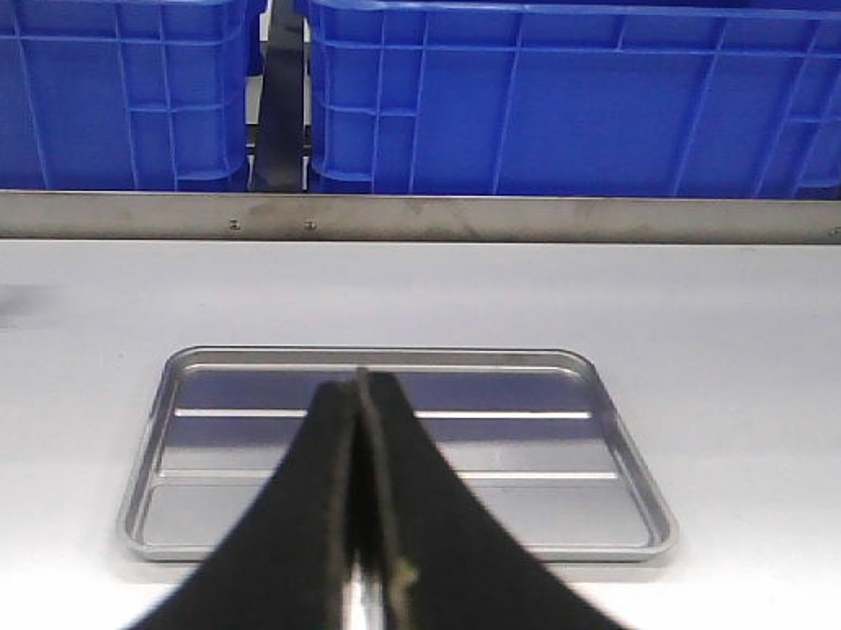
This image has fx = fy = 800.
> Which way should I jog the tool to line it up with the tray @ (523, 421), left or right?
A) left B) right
B
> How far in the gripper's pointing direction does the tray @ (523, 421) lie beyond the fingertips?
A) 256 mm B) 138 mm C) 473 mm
A
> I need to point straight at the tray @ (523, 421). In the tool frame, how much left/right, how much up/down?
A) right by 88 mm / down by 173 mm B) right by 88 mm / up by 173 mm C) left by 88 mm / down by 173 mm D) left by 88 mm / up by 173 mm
A
